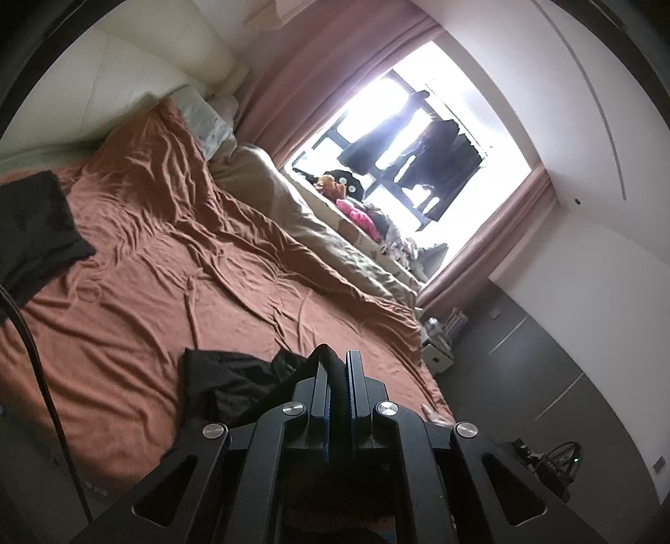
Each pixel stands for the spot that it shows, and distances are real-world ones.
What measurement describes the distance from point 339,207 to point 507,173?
6.122ft

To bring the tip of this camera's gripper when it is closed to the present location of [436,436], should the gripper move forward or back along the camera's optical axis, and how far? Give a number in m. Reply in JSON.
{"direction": "back", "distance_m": 0.063}

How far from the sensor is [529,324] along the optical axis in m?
1.637

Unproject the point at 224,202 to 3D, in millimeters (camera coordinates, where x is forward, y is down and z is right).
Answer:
(884, -335, -431)

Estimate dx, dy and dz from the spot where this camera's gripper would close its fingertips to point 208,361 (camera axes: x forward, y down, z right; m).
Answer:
(0.256, 0.087, -0.218)

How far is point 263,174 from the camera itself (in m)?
1.084

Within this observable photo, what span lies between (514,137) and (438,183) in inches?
37.58

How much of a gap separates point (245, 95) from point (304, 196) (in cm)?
87.8

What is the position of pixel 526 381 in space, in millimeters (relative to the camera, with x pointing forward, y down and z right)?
(1411, 672, 1387)

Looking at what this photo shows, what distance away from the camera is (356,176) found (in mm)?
2346

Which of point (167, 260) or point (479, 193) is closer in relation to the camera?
point (167, 260)

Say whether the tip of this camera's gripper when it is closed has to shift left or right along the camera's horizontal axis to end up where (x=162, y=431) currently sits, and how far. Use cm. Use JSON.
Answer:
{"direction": "left", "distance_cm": 23.6}

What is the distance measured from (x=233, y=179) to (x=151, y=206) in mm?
510

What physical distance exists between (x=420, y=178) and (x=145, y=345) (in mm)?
2333

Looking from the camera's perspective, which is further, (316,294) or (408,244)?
(408,244)

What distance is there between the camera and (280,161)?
151.4 centimetres

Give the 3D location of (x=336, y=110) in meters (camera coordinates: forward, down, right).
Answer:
(1.405, -1.184, -0.001)

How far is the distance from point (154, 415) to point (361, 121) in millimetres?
2765

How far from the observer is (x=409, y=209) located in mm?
2686

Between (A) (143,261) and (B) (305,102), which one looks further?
(B) (305,102)

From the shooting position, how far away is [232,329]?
1.748 feet

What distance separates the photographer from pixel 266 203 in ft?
3.682

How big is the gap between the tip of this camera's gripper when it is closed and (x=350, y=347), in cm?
76.3

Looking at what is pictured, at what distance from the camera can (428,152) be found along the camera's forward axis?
1.982 meters

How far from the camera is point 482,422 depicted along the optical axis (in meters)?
1.502

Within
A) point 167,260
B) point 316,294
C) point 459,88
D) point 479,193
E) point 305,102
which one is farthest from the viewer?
point 479,193

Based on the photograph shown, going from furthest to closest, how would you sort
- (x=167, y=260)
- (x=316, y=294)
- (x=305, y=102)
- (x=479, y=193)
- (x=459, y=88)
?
1. (x=479, y=193)
2. (x=459, y=88)
3. (x=305, y=102)
4. (x=316, y=294)
5. (x=167, y=260)
